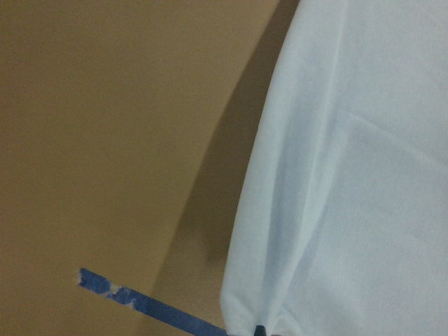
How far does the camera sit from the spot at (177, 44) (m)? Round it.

approx. 0.20 metres

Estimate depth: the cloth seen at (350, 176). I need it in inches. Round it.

approx. 8 inches

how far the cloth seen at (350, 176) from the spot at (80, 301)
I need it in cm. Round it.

approx. 18 centimetres

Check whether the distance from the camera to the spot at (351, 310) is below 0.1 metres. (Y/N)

N

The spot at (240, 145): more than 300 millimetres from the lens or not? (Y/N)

N

